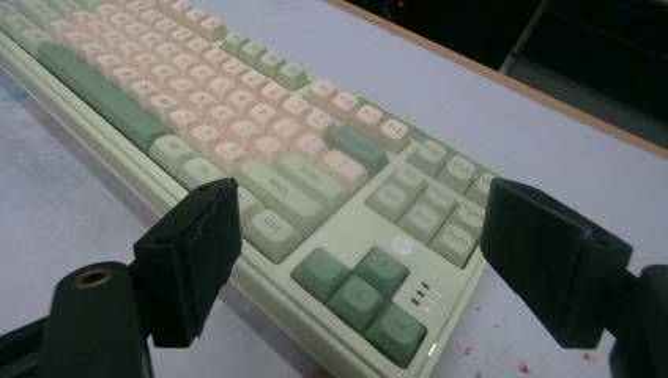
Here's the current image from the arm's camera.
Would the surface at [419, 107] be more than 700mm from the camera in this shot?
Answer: no
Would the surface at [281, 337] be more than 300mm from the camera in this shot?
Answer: no
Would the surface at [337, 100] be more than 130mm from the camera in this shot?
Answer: yes
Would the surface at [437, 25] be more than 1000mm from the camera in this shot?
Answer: yes
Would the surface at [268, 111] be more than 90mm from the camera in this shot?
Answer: yes
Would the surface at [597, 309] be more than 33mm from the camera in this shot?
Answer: yes
